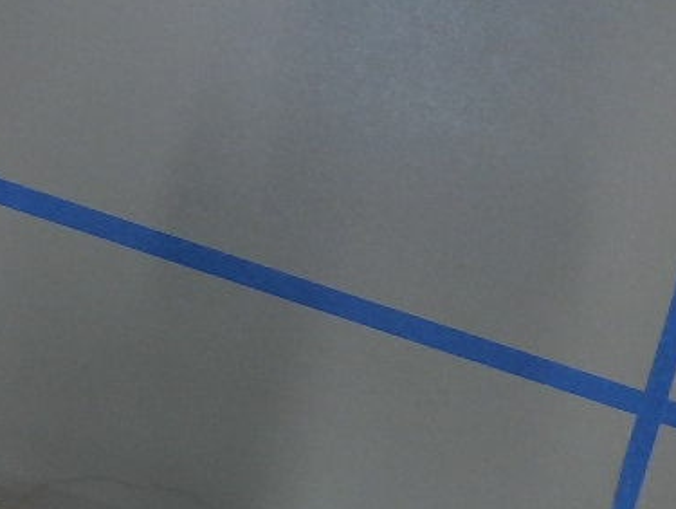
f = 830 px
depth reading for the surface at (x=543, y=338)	34.2 centimetres
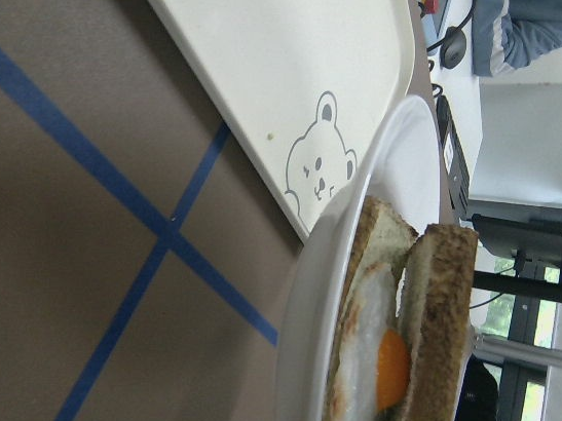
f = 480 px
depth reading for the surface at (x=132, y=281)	22.5 centimetres
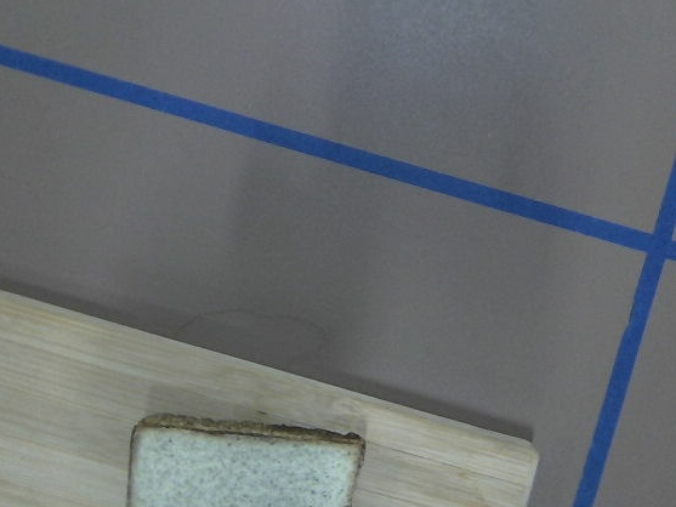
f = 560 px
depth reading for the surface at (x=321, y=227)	29.4 centimetres
